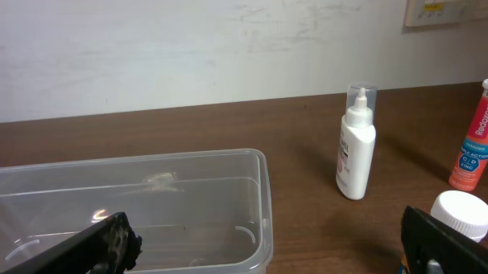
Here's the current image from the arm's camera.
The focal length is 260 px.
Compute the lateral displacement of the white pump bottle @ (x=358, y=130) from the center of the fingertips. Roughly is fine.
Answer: 11 centimetres right or so.
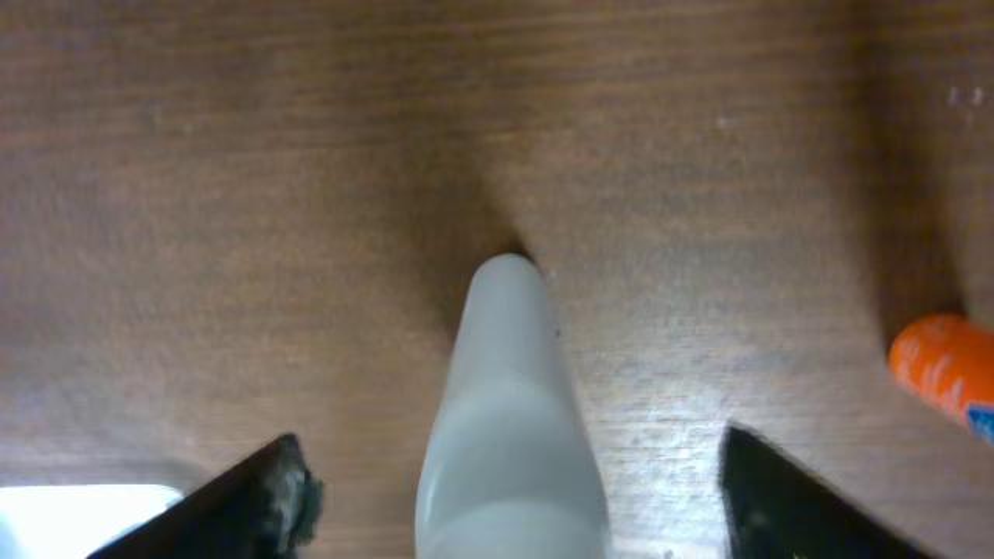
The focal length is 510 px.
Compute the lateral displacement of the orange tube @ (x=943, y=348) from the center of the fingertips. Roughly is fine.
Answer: 14 centimetres right or so.
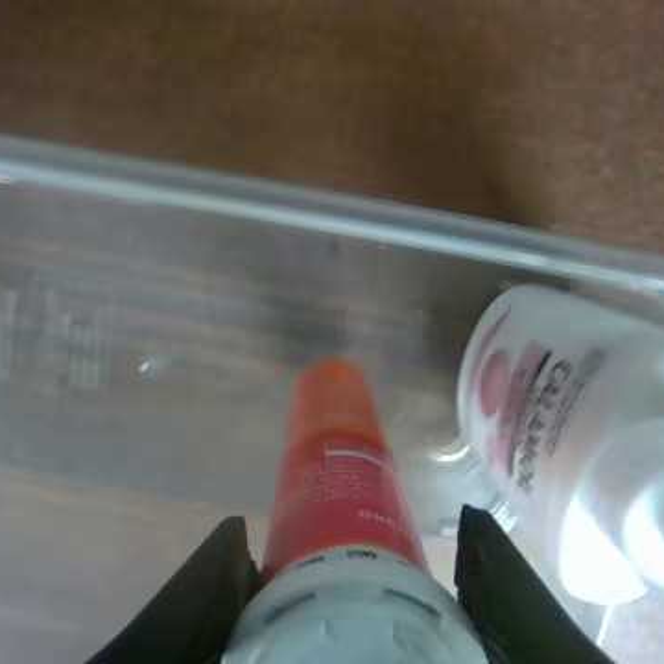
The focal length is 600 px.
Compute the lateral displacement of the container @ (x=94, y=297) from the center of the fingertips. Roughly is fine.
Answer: 9 centimetres left or so.
